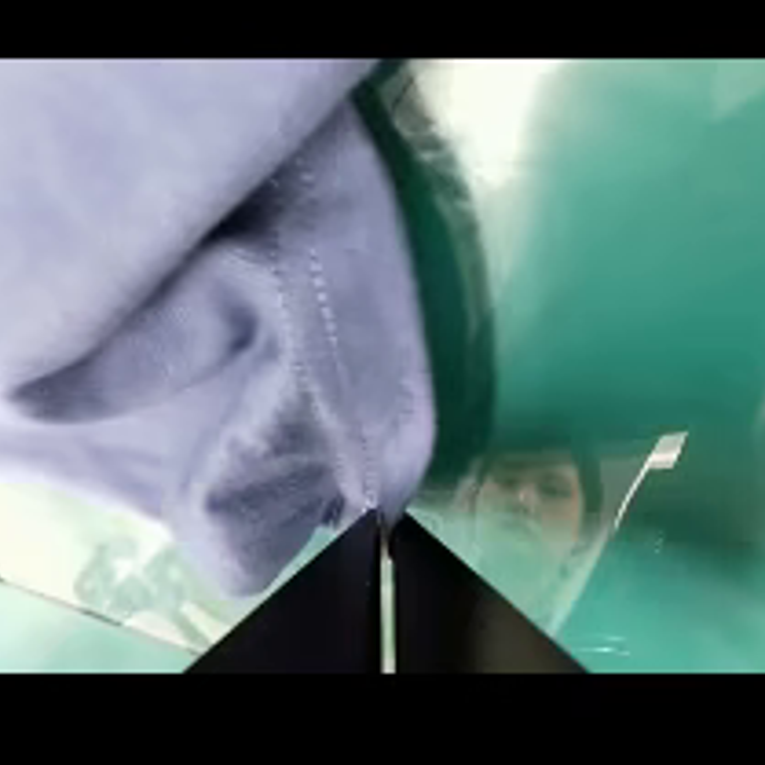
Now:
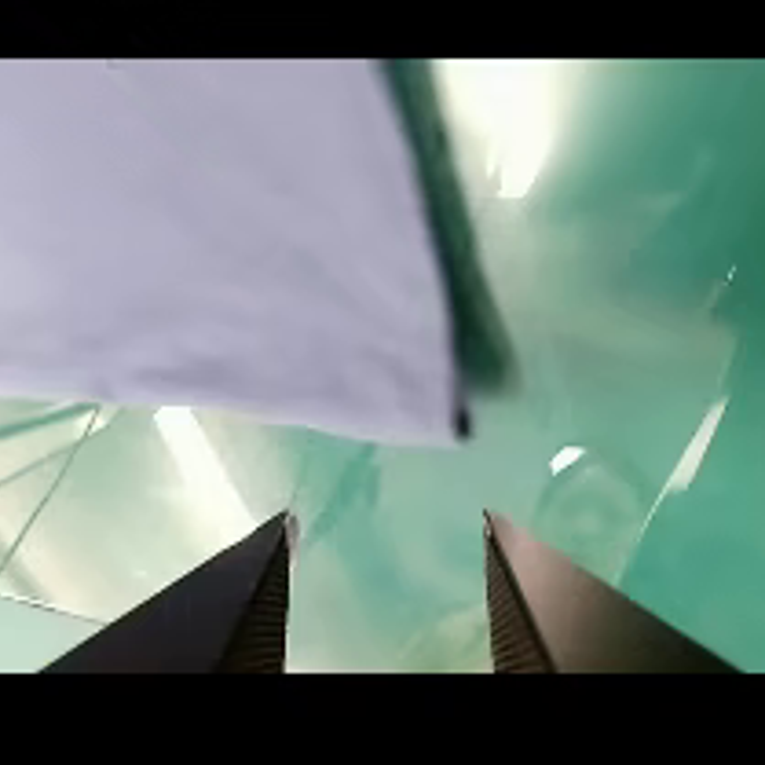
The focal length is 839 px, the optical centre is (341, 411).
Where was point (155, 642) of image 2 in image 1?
on the gripper
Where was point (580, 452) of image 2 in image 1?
moved
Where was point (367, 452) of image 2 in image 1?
moved
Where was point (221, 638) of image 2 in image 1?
on the gripper
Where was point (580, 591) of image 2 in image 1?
on the gripper
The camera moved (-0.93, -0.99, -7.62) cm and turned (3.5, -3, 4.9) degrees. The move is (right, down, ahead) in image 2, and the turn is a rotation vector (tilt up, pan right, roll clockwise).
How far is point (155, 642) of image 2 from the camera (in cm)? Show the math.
In image 1: it moves with the camera, so can't triangulate
Depth by eye ≈ 11.0 cm
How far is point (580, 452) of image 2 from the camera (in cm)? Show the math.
In image 1: it moved, so can't triangulate
Depth by eye ≈ 21.8 cm
